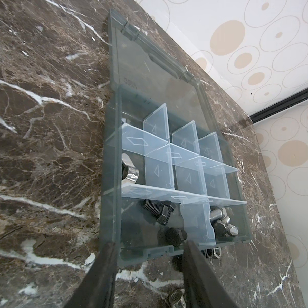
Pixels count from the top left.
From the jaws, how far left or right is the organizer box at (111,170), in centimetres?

left 4cm

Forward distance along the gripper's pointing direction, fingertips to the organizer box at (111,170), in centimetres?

10cm

